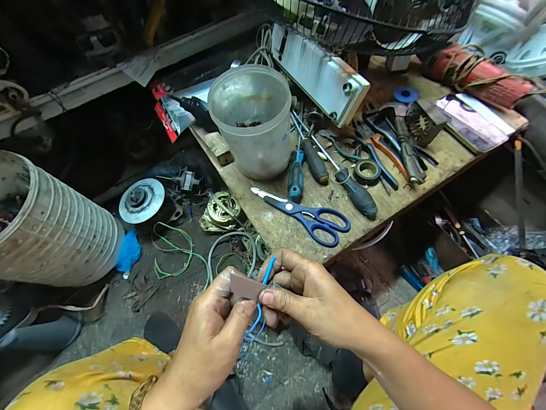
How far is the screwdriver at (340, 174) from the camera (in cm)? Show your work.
Edge pixels: (293, 110), (375, 219)
Physical size parallel to the image plane ≈ 29.5 cm
Size in pixels = √((375 - 293)² + (219 - 110)²) = 136 px
Focal length ≈ 240 px
Depth = focal length · physical size / size in pixels = 240 · 29.5 / 136 = 52.1 cm
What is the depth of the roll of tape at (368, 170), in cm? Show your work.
Edge pixels: (352, 172), (381, 172)
Physical size parallel to the image plane ≈ 5.9 cm
Size in pixels = 381 - 352 = 29 px
Depth = focal length · physical size / size in pixels = 240 · 5.9 / 29 = 48.8 cm
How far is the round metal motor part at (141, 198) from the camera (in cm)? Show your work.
Edge pixels: (119, 201), (164, 201)
Physical size parallel to the image plane ≈ 13.7 cm
Size in pixels = 164 - 119 = 45 px
Depth = focal length · physical size / size in pixels = 240 · 13.7 / 45 = 73.1 cm
